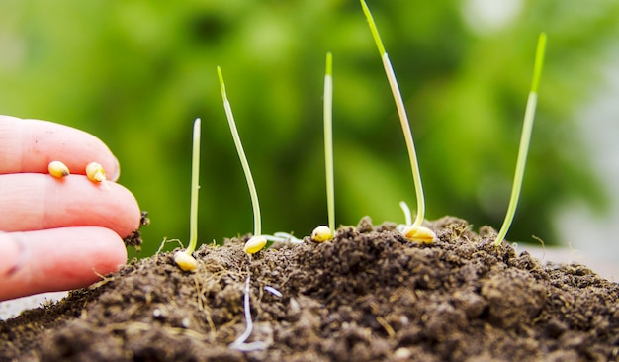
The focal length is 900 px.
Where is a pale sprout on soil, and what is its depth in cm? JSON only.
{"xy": [257, 234], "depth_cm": 25.2}
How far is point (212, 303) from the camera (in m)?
0.224
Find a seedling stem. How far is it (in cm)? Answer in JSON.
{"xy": [524, 141], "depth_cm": 22.1}
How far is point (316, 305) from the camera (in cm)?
22.3
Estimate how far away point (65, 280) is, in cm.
24.3
